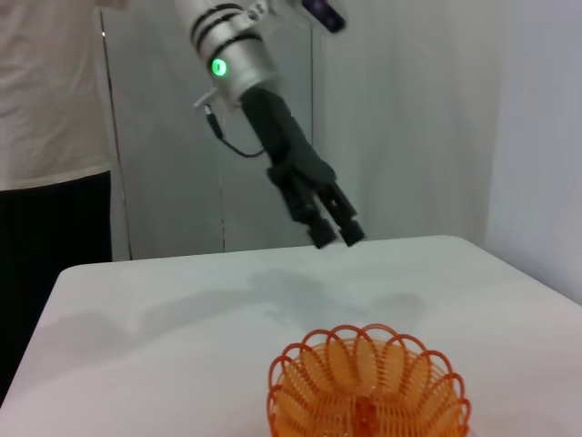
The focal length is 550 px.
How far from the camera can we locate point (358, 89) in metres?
1.634

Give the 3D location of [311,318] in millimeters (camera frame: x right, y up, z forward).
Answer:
(16, -110, 617)

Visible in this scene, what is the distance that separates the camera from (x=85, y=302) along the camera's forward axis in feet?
2.105

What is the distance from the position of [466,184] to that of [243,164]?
1.079m

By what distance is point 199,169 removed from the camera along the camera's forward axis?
6.590 ft

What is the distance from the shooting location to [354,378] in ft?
1.548

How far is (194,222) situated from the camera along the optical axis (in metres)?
2.056

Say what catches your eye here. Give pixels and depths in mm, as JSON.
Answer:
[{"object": "white shirt", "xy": [50, 92], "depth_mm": 971}]

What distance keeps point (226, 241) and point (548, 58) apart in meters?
1.534

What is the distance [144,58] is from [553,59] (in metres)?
1.452

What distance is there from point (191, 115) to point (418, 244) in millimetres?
1281

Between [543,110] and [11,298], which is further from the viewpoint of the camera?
[11,298]

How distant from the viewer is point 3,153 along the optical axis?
950mm

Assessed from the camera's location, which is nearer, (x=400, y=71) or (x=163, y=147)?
(x=400, y=71)

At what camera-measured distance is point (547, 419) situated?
45.5 centimetres

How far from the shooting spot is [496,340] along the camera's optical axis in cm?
58.1

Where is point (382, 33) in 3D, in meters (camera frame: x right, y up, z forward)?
(0.222, 0.486, 1.443)

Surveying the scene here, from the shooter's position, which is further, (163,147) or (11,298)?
(163,147)
